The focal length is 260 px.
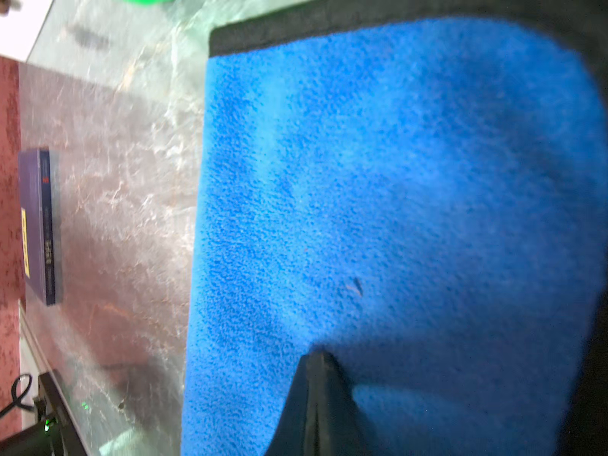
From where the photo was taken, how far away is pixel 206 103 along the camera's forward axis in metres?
0.12

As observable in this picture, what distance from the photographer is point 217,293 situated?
0.12 m

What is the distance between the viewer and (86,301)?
273 millimetres

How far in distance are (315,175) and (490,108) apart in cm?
5.2

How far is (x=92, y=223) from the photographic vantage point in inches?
9.85

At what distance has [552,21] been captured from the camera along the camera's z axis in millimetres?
55

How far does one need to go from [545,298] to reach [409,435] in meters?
0.06

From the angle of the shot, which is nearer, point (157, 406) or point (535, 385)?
point (535, 385)

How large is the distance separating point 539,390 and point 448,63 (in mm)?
83

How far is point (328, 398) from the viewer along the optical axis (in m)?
0.07

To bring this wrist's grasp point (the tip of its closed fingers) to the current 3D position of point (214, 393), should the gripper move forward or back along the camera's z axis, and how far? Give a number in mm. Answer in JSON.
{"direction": "forward", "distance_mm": 29}

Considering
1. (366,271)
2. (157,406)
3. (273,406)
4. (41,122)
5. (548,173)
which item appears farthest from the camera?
(41,122)

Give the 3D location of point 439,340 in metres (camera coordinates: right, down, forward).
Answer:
(0.041, 0.031, 0.075)

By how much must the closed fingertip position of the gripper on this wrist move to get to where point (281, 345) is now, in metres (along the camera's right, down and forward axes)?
(-0.013, -0.006, 0.008)

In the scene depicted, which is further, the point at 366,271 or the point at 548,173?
the point at 366,271

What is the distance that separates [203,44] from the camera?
0.13 m

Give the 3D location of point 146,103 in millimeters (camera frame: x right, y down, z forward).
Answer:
(-105, -78, 175)

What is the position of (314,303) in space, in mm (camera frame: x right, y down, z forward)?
(4, 26, 95)

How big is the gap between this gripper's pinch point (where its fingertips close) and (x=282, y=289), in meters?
0.03

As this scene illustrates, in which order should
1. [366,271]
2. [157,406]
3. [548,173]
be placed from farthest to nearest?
[157,406] > [366,271] > [548,173]

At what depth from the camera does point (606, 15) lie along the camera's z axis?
50mm

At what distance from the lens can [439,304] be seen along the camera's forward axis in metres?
0.07

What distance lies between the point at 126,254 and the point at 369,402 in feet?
0.67

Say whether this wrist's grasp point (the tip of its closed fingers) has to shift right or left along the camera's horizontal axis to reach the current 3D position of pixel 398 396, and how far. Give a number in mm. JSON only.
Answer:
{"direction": "right", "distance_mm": 26}

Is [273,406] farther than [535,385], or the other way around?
[273,406]

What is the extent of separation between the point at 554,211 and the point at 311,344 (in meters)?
0.08

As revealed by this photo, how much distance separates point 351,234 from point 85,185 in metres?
0.29
